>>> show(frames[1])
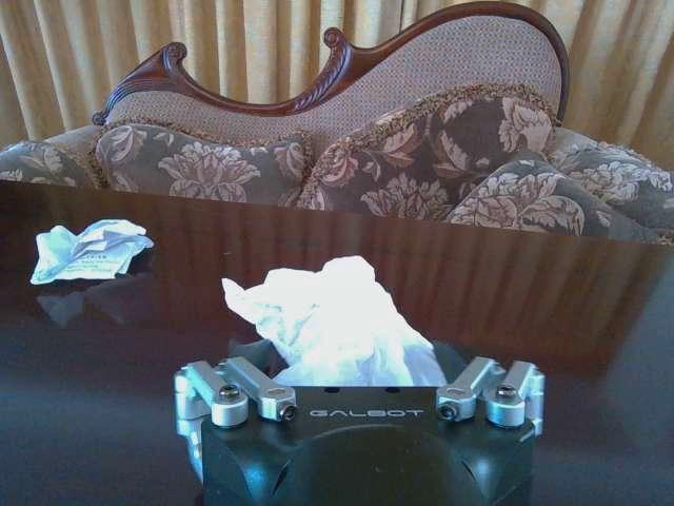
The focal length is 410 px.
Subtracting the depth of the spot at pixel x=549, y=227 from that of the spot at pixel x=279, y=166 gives 1.8 feet.
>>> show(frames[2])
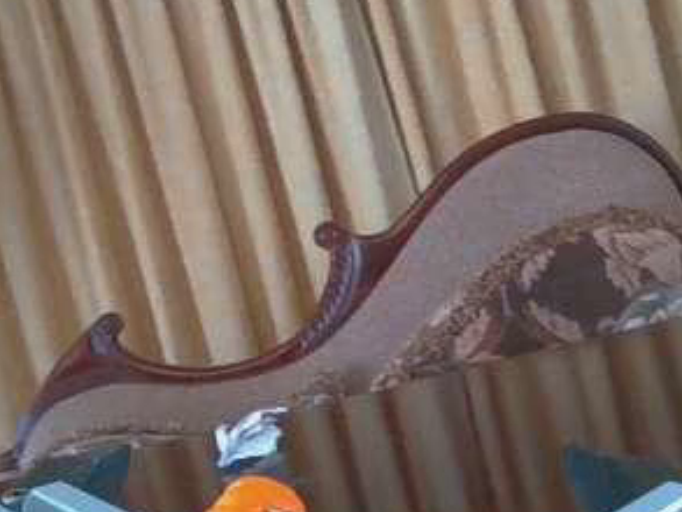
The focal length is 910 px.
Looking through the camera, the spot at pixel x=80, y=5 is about 8.6 feet away.
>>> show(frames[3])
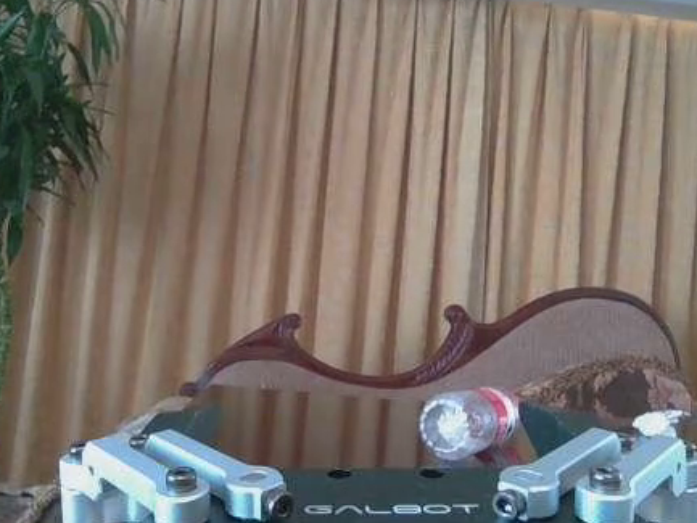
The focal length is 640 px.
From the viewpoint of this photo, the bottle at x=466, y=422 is 1.9 feet away.
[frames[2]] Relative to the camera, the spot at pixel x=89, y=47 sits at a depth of 8.6 feet.
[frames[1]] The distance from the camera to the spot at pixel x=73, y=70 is 6.6 feet.
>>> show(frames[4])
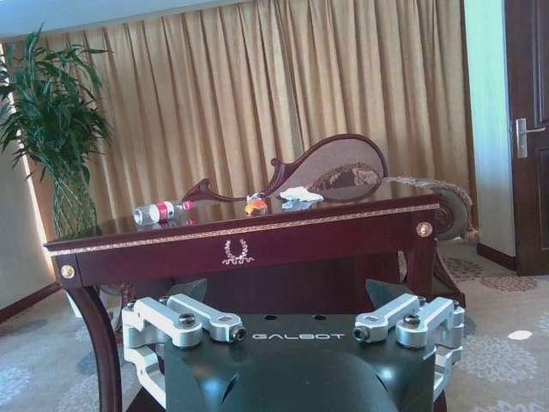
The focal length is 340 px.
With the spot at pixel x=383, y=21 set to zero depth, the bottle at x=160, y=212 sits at -5.9 feet.
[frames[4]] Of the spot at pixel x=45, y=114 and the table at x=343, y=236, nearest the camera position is the table at x=343, y=236.
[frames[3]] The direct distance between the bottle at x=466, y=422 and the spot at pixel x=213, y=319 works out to 7.1 feet.
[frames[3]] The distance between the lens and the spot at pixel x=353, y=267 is 8.8 feet.
